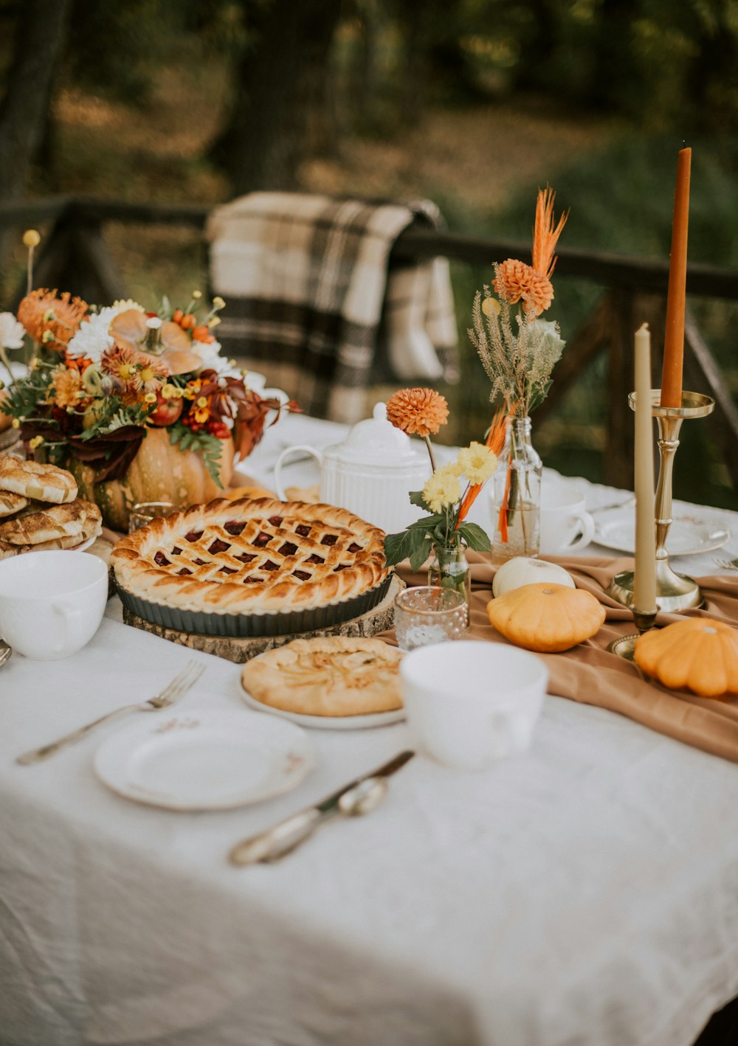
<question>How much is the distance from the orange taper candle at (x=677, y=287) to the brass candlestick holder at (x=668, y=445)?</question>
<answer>approx 15 centimeters</answer>
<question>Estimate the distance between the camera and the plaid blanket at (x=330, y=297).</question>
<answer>I'd estimate 309 centimeters.</answer>
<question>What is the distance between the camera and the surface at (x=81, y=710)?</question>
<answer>Maybe 130 centimeters.</answer>
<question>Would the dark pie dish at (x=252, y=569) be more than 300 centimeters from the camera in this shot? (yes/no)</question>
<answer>no</answer>
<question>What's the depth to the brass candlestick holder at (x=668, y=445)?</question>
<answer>146 centimeters, roughly.</answer>
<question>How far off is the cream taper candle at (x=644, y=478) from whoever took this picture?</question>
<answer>I'd estimate 126 centimeters.</answer>
